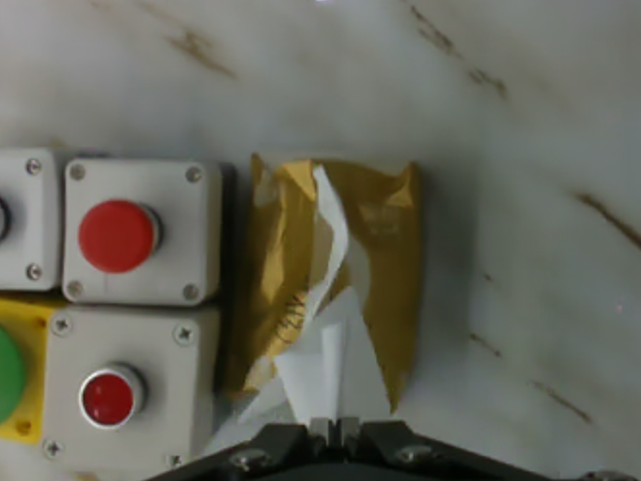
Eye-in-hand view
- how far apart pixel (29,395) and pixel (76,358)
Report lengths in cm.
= 3.6
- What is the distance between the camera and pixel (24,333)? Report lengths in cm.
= 43.4
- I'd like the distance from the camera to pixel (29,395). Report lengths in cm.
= 43.6
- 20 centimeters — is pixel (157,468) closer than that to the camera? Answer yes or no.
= No.
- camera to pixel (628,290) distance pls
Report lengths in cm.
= 46.6
